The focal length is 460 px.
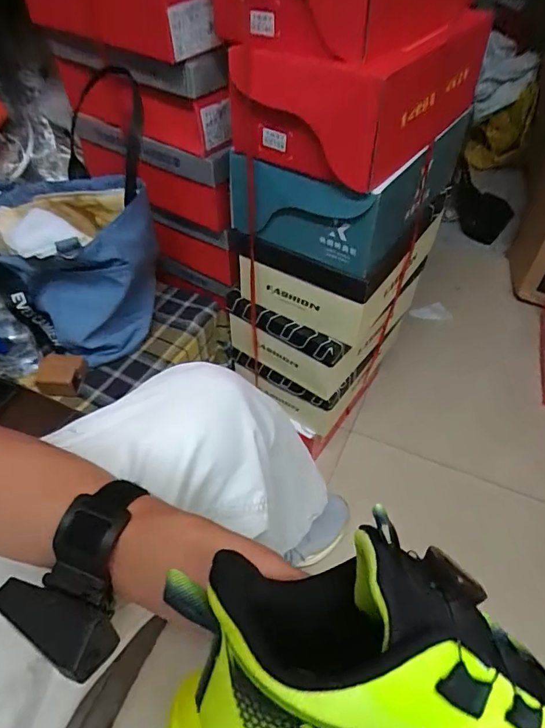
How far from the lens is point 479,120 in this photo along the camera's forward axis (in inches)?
62.61

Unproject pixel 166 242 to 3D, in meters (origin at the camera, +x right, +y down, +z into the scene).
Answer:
(-0.189, -0.216, 0.832)

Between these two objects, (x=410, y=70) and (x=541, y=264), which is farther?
(x=541, y=264)

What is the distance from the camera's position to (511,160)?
164.5cm

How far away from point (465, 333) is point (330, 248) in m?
0.70

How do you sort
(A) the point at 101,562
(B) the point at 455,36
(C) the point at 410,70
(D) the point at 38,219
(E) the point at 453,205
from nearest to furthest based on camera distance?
1. (A) the point at 101,562
2. (C) the point at 410,70
3. (B) the point at 455,36
4. (D) the point at 38,219
5. (E) the point at 453,205

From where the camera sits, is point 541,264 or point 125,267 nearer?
point 125,267

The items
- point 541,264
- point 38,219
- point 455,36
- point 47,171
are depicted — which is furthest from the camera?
point 541,264

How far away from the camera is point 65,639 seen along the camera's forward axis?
0.789 ft

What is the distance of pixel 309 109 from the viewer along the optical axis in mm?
571

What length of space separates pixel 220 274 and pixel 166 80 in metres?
0.31

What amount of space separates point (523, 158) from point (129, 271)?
1.55 m

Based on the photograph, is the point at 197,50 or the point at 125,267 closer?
the point at 197,50

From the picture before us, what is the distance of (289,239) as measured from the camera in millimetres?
615

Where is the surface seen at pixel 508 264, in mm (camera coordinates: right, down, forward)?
(654, -275, 1301)

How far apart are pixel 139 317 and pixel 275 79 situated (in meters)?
0.37

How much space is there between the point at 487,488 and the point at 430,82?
29.35 inches

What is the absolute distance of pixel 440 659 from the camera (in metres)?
0.15

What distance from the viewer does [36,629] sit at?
0.24 m

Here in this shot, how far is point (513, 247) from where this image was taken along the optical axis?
131.0 cm

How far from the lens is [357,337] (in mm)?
681

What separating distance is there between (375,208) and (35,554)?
460 millimetres

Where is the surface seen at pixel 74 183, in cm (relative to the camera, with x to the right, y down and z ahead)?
(-28.1, -25.5, 66.0)
